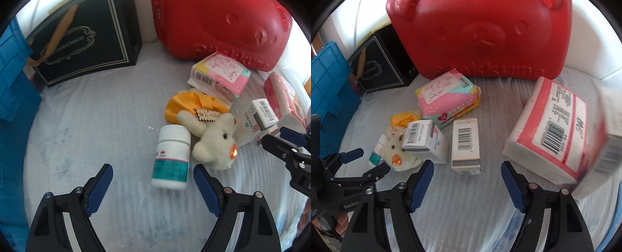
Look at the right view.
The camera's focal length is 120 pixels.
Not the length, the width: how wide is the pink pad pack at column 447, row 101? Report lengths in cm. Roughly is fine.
I'd put it at 8 cm.
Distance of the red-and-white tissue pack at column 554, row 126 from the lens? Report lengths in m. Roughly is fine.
Approximately 0.09 m.
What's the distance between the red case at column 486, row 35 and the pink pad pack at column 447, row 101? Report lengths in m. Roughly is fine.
0.10 m
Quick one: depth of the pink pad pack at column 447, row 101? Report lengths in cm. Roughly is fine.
It's about 15 cm away.
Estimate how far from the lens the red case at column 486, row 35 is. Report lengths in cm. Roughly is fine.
Looks like 11 cm.
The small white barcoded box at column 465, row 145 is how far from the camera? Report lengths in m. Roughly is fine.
Close to 0.12 m.
